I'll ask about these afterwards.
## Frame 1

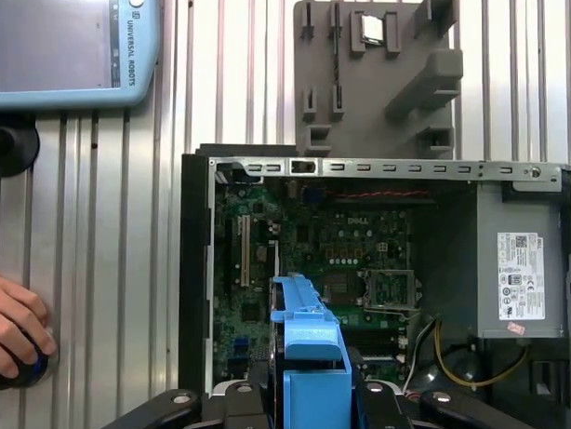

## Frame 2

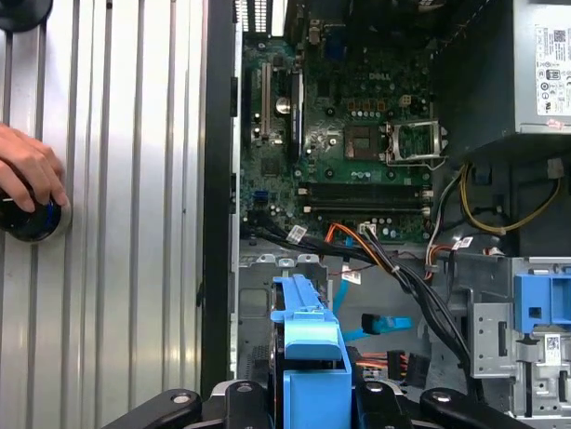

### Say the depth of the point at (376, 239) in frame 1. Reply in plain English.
About 0.464 meters from the camera.

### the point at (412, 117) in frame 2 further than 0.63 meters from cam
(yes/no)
no

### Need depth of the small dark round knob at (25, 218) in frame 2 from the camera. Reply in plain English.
It's about 0.385 meters away.

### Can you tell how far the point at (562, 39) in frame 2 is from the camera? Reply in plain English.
Its depth is about 0.321 meters.

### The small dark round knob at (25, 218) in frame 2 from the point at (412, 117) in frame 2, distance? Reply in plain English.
My estimate is 0.454 meters.

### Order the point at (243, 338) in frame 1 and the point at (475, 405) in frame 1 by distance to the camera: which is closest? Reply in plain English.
It looks like the point at (475, 405) in frame 1 is nearer.

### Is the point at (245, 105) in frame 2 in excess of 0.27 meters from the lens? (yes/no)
yes

